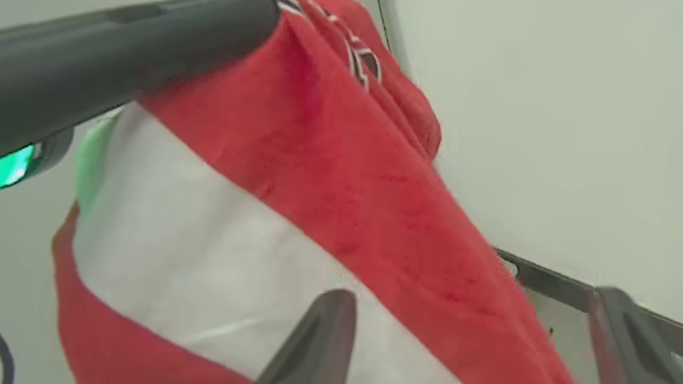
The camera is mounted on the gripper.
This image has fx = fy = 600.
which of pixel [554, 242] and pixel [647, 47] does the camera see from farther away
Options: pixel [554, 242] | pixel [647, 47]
pixel [554, 242]

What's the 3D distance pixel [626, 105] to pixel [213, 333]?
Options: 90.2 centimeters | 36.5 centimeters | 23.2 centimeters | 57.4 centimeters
57.4 centimeters

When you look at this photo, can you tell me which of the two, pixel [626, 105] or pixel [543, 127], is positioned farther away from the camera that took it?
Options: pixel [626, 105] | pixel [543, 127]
pixel [543, 127]

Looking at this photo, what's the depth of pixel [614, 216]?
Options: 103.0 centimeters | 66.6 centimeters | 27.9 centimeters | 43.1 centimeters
66.6 centimeters

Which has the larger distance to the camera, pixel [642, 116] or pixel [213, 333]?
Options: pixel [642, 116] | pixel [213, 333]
pixel [642, 116]

